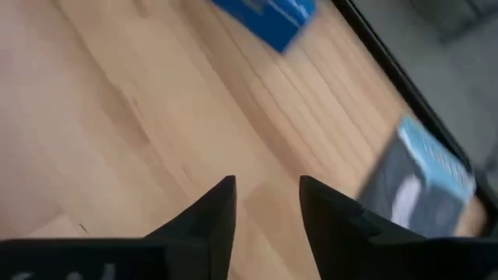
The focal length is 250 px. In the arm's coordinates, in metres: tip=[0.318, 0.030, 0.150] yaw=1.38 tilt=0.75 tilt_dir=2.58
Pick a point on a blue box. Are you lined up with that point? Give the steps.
Blue box: pixel (275, 19)
Where the gripper would land if it went straight down: (205, 209)
Gap right in the picture ≈ 0.070 m
Gap up in the picture ≈ 0.234 m
Picture right, in the arm's axes = (cos(yaw), sin(yaw)) = (cos(1.38), sin(1.38)) = (0.190, 0.982)
Picture up, in the arm's axes = (-sin(yaw), cos(yaw)) = (-0.982, 0.190)
Move = gap right × picture right + gap up × picture up = 0.070 × (0.190, 0.982) + 0.234 × (-0.982, 0.190) = (-0.216, 0.113) m
Goal = tip + move = (0.318, 0.030) + (-0.216, 0.113) = (0.102, 0.143) m
Distance to move = √((-0.216)² + 0.113²) = 0.244 m
Lined up (within 0.02 m)? 0.244 ≥ 0.02, so no
